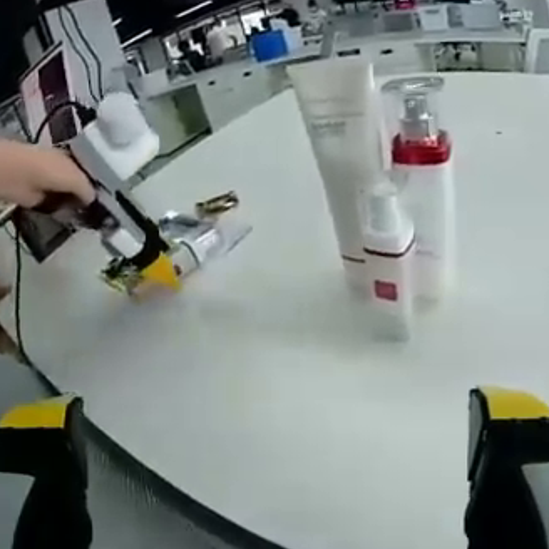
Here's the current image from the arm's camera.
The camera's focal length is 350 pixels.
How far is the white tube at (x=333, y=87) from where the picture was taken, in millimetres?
211 millimetres or so.
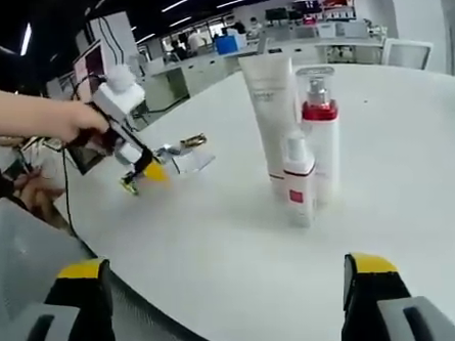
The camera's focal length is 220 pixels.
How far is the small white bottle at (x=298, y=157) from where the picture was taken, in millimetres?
195 millimetres or so.
